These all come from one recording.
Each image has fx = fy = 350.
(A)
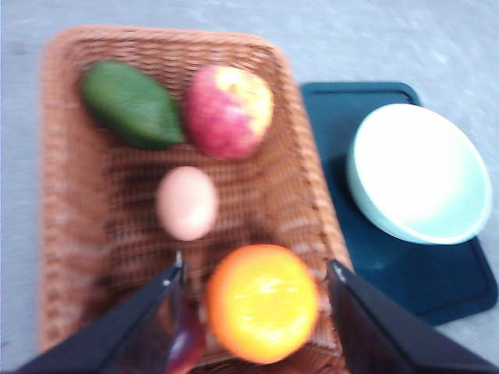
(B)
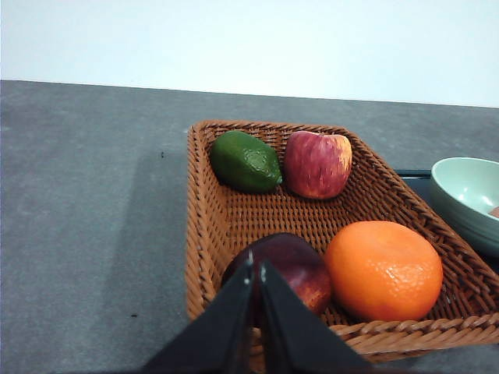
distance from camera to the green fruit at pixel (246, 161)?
34.9 cm

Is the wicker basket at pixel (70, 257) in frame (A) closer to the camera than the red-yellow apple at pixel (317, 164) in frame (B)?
Yes

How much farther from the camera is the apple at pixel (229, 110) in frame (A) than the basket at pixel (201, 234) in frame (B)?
3.9 cm

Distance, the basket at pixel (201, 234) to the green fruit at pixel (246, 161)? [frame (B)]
13.6 cm

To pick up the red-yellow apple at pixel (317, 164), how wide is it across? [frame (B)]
6.7 cm

